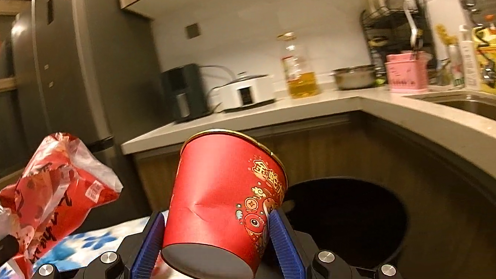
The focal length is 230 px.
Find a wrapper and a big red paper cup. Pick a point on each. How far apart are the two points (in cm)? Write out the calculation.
Wrapper: pixel (62, 182), depth ≈ 14.9 cm
Big red paper cup: pixel (230, 181), depth ≈ 11.8 cm
Offset across the image ≈ 13.1 cm
Depth offset = 14.9 - 11.8 = 3.1 cm
Straight-line distance = √(offset across the image² + depth offset²) = √(13.1² + 3.1²) = 13.5 cm
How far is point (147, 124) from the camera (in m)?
1.169
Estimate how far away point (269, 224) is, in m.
0.113
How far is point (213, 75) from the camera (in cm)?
130.3
